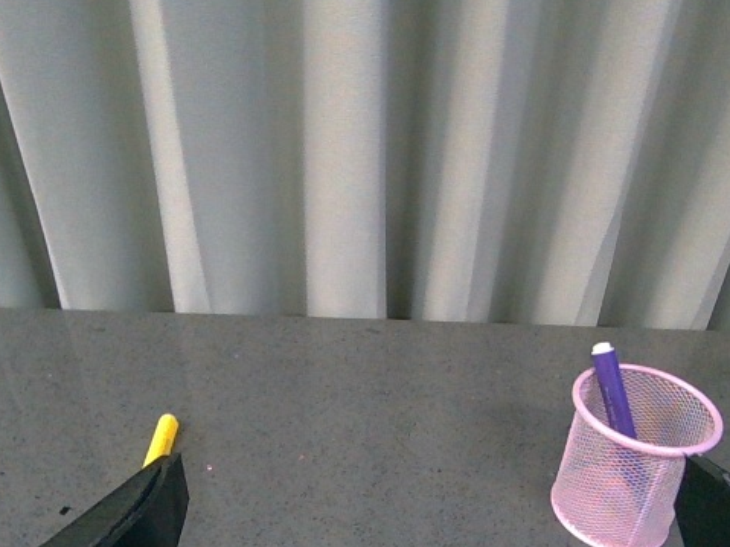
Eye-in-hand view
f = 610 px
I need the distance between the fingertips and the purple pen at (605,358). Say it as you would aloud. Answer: thirty-two centimetres
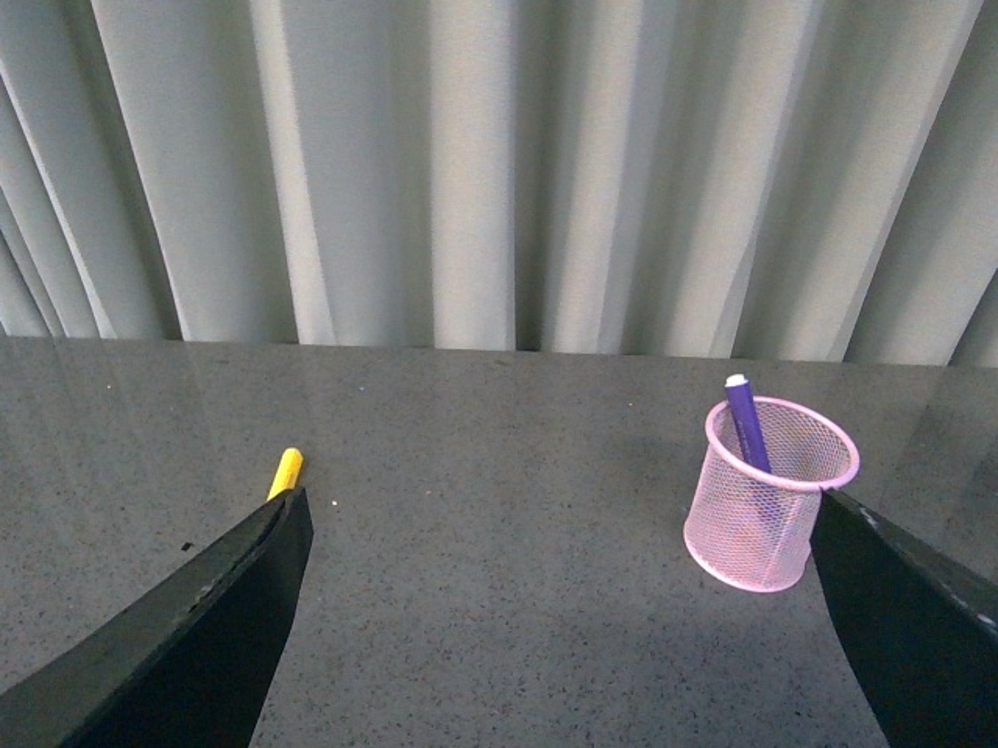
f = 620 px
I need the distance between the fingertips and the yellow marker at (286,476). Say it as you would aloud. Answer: forty centimetres
